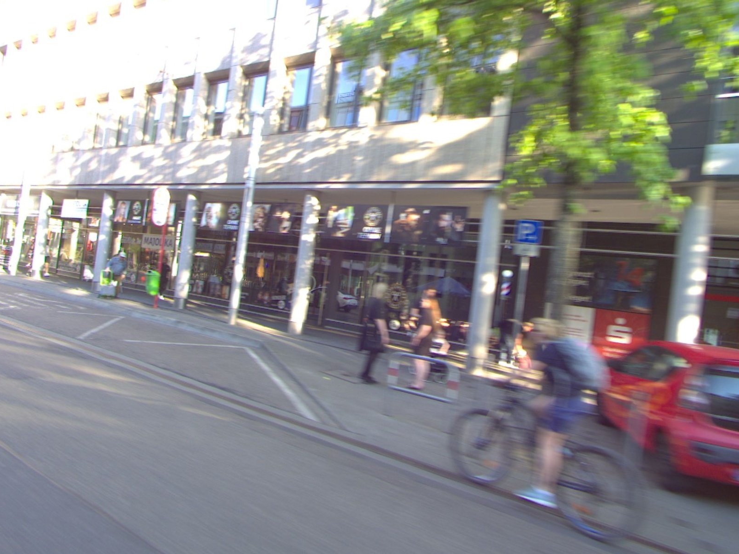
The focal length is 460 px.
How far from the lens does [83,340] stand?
868 cm

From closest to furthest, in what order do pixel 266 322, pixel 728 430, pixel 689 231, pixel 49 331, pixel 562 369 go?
pixel 562 369 → pixel 728 430 → pixel 689 231 → pixel 49 331 → pixel 266 322

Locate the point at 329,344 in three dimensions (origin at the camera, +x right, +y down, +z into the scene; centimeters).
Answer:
(-101, 164, 1151)

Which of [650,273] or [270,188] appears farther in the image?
[270,188]

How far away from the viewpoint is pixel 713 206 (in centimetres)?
805

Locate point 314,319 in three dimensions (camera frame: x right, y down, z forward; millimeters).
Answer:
(-2242, 1696, 18750)

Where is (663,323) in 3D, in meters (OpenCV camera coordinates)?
(6.85, 1.05, 10.46)

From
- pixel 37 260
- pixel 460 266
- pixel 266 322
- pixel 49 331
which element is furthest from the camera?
pixel 37 260

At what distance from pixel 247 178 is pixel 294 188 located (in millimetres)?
1435

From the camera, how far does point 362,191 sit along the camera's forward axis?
1163cm

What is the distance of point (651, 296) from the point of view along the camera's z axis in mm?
10675

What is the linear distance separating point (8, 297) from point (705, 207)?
17.4 metres

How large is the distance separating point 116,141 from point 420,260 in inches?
496

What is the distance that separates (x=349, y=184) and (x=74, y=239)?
22.2 meters

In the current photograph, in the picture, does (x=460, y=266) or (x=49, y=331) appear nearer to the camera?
(x=49, y=331)

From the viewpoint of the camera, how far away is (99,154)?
17.9m

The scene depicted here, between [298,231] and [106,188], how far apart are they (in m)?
9.47

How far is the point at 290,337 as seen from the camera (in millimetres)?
11959

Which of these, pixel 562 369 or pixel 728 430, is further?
pixel 728 430

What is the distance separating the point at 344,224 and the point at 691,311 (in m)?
7.74

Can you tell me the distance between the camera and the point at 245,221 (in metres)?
12.8

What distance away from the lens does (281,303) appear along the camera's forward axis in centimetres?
1700

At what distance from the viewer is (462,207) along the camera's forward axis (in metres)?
10.3
